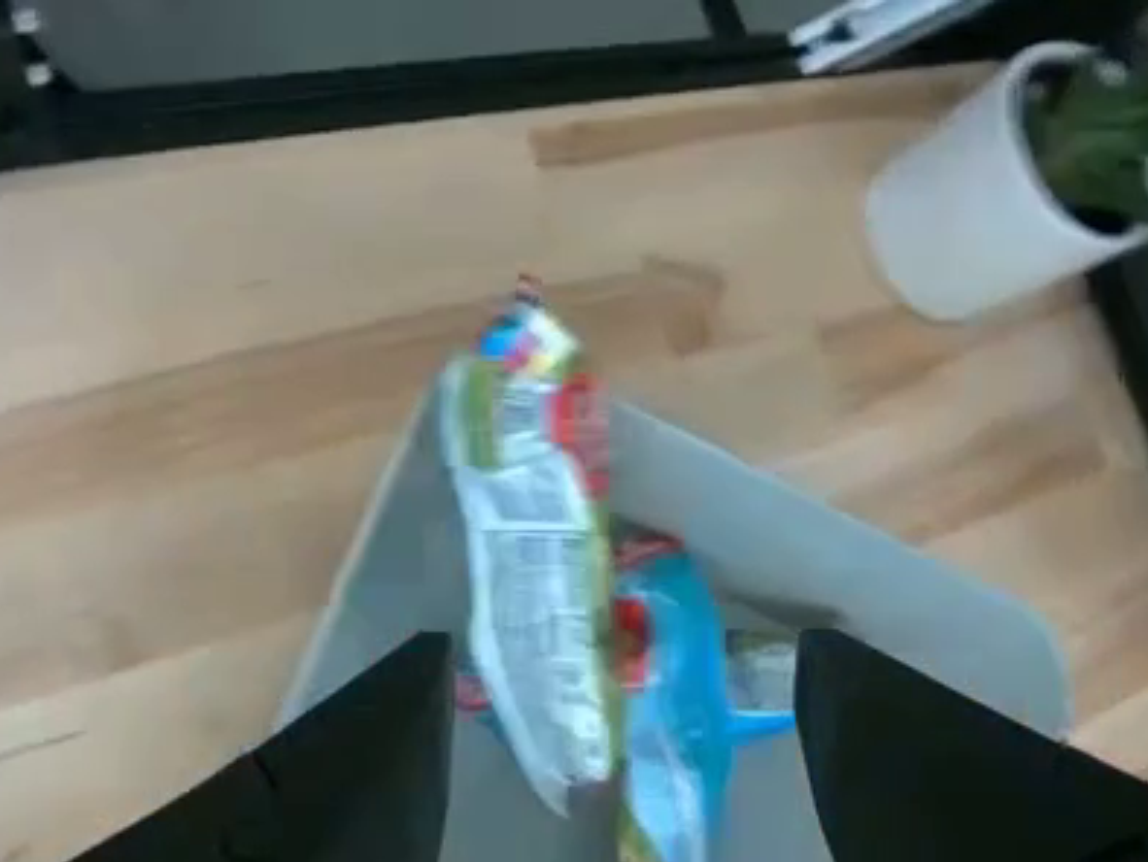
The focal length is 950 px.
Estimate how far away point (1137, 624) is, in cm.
38.4
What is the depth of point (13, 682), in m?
0.235
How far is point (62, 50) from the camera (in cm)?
26.7
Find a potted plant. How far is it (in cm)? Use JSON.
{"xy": [1032, 190], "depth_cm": 30.1}
